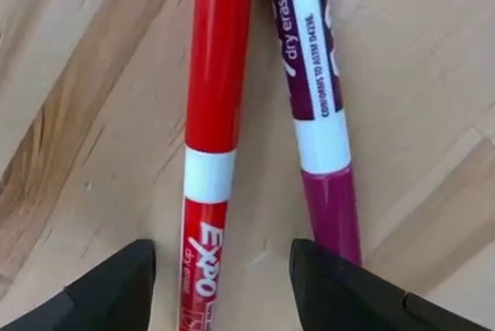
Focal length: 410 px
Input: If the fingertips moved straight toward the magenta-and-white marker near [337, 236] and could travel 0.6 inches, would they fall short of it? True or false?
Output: true
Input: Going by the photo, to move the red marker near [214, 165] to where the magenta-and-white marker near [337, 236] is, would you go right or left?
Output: right
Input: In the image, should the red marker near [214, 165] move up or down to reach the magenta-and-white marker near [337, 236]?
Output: down
